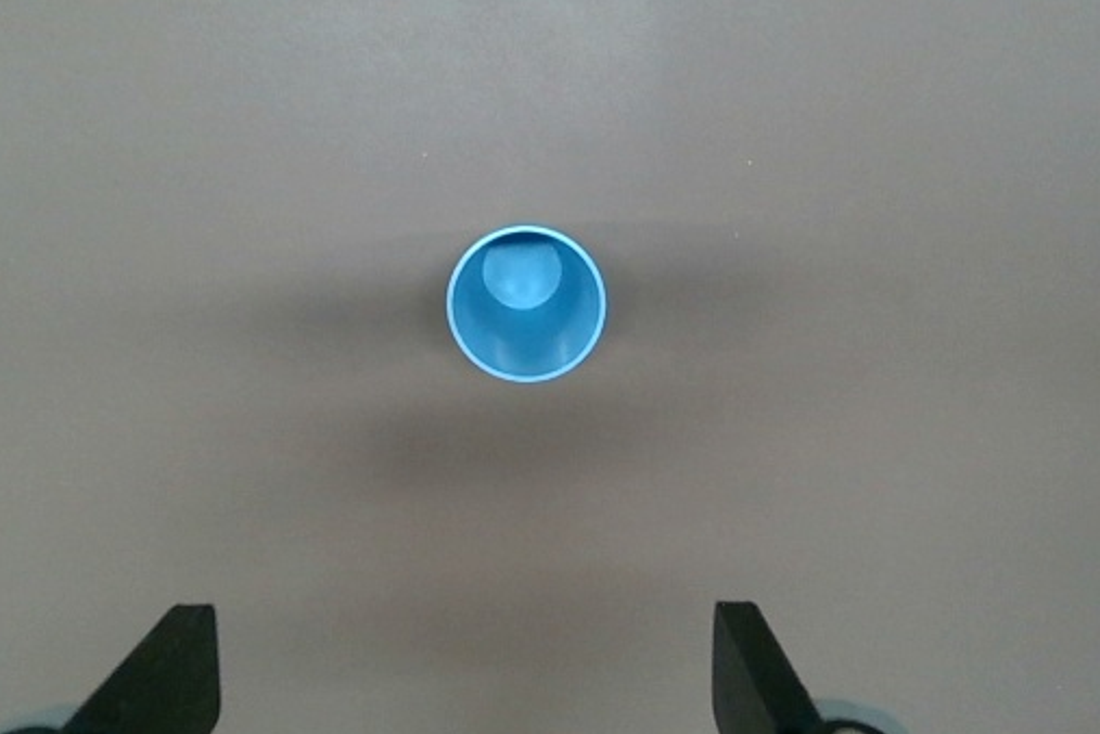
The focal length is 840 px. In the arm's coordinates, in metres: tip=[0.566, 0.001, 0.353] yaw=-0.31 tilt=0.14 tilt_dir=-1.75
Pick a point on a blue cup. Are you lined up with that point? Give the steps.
Blue cup: pixel (526, 292)
Where the gripper would land: (492, 270)
Error right in the picture ≈ 0.020 m
Error up in the picture ≈ -0.014 m
Picture right, in the arm's axes = (cos(yaw), sin(yaw)) = (cos(-0.31), sin(-0.31)) = (0.952, -0.305)
Picture up, in the arm's axes = (-sin(yaw), cos(yaw)) = (0.305, 0.952)
Move = error right × picture right + error up × picture up = 0.020 × (0.952, -0.305) + (-0.014) × (0.305, 0.952) = (0.015, -0.019) m
Target = tip + move = (0.566, 0.001) + (0.015, -0.019) = (0.581, -0.018) m
Length of the move = √(0.015² + (-0.019)²) = 0.024 m
Lined up (within 0.02 m)? 0.024 ≥ 0.02, so no
